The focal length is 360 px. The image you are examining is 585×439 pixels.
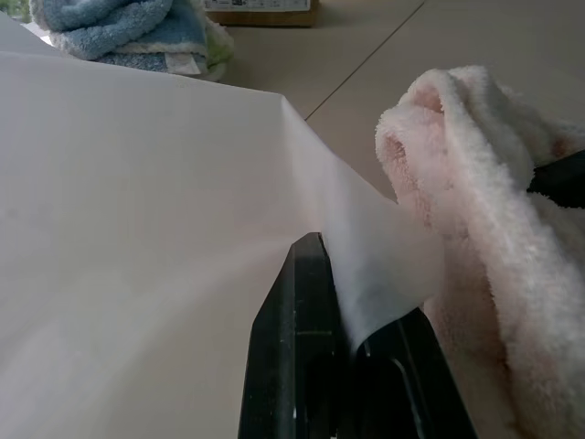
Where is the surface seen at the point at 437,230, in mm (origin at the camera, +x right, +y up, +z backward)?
(37, -3, -92)

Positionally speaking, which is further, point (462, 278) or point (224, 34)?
point (224, 34)

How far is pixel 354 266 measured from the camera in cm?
6.8

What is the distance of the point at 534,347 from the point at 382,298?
0.095 ft

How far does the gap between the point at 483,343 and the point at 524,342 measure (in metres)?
0.01

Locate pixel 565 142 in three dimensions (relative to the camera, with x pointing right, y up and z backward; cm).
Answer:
(9.6, 2.7, -12.5)

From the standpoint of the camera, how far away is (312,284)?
0.216 ft

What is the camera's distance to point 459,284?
8.3 cm

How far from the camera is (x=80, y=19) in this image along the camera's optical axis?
0.31m

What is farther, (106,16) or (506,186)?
(106,16)

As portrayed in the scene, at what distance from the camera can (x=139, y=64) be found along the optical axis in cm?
33.7

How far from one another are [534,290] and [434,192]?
0.04m

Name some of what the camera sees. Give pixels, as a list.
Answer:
- sheer fabric (137,229)

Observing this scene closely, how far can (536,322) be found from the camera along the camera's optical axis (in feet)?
0.21

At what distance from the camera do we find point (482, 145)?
0.282 feet

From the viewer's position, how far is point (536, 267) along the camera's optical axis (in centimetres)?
6.4

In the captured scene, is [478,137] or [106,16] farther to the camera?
[106,16]

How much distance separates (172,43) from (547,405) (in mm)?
372
